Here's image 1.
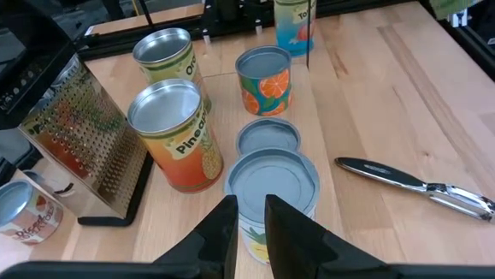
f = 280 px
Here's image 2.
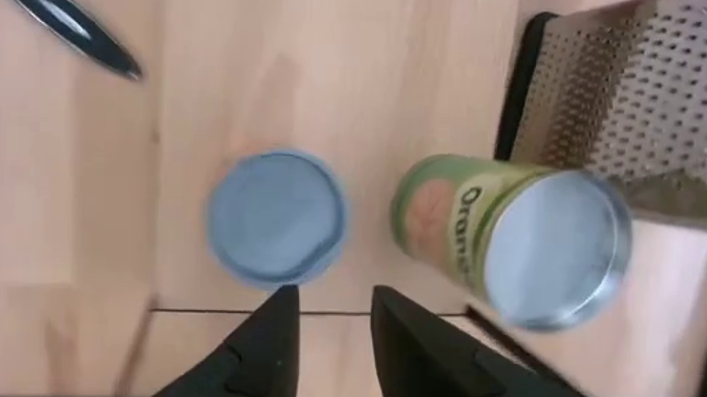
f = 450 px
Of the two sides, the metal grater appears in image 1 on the left.
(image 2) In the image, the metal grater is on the right.
